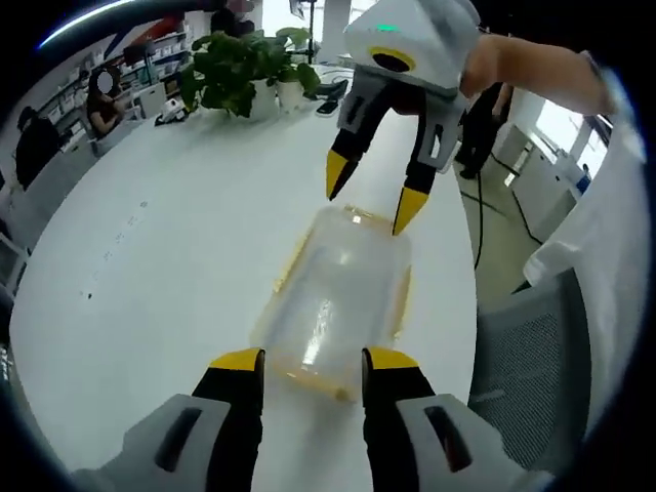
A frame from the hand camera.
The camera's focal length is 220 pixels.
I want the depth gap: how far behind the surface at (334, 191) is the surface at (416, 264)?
3.1 in

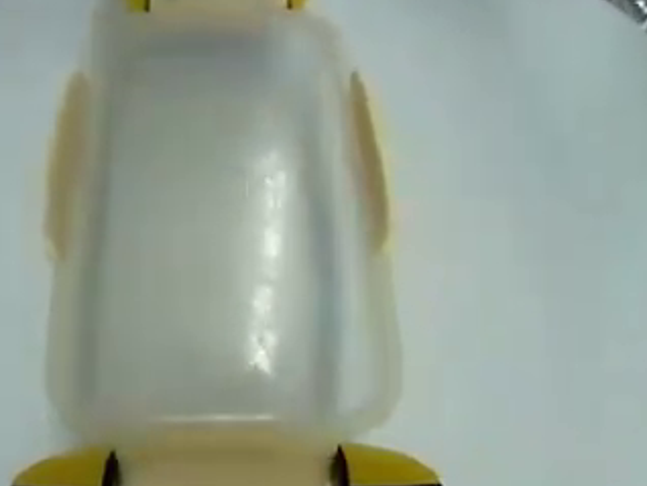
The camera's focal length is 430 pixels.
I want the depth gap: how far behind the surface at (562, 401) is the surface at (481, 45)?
3.3 in

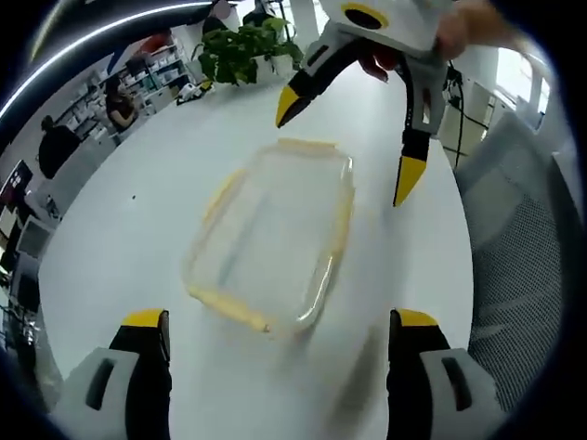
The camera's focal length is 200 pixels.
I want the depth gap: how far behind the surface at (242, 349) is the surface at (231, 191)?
4.9 in

